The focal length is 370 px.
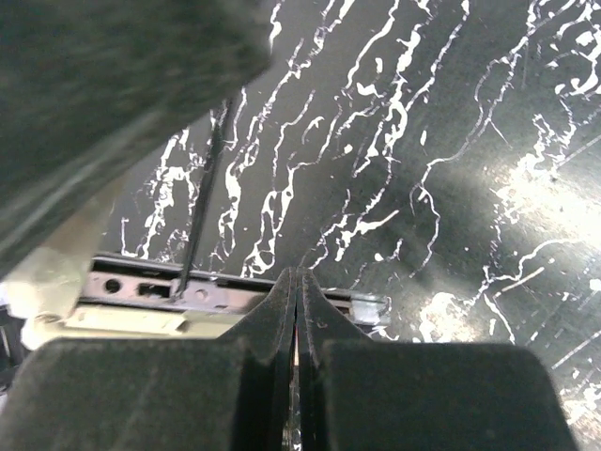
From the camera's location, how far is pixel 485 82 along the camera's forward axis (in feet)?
0.820

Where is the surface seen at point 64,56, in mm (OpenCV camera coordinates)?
(-20, -15, 31)

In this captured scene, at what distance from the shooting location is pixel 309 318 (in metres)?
0.093

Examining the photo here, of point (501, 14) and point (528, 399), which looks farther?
point (501, 14)

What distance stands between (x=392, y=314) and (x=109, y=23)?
0.916ft

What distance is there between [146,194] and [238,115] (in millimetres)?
151

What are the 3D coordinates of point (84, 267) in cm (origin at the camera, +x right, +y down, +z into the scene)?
(-6.3, 1.1, 10.6)

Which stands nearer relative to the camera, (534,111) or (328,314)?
(328,314)

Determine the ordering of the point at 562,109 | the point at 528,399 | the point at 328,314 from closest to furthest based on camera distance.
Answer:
the point at 528,399, the point at 328,314, the point at 562,109

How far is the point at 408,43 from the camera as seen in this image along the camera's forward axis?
275 millimetres

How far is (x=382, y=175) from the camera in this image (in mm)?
286

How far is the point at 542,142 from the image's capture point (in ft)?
0.768

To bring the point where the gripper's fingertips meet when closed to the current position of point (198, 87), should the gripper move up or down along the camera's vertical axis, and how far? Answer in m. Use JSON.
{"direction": "up", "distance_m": 0.034}

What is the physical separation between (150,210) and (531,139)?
1.215 feet

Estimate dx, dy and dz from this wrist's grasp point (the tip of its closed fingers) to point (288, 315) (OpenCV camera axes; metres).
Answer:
(-0.002, 0.003, -0.053)

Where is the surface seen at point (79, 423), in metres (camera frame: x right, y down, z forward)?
(-0.018, 0.016, 0.029)

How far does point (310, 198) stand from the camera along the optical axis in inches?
12.49

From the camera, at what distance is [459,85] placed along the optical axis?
0.846 feet

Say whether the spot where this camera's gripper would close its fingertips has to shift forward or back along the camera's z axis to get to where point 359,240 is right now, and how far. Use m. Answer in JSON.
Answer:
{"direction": "forward", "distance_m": 0.147}

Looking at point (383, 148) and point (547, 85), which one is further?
point (383, 148)

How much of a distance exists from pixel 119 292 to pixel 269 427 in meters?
0.093

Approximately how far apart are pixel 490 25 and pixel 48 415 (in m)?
0.306

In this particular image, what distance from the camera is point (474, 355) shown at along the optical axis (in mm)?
33

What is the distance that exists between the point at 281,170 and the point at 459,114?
0.152 meters

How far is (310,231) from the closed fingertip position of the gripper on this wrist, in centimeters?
17.0

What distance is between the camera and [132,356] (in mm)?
33

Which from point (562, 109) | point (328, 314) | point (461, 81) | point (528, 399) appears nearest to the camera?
point (528, 399)
